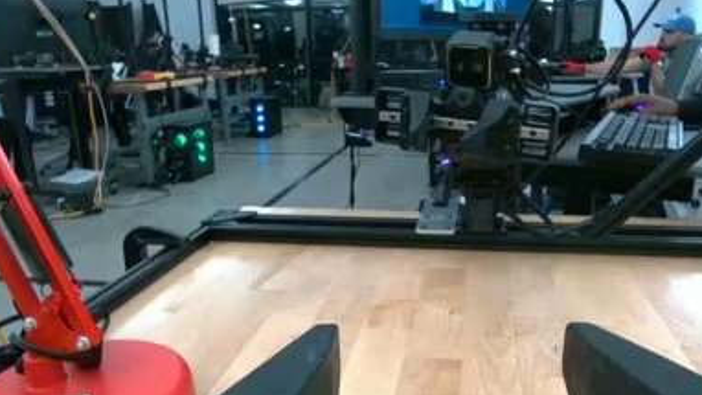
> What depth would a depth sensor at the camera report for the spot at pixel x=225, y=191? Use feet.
15.5 feet
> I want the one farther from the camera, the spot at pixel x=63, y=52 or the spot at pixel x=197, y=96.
the spot at pixel x=197, y=96
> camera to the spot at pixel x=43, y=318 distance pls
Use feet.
1.3 feet
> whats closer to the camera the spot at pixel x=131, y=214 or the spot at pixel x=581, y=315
the spot at pixel x=581, y=315
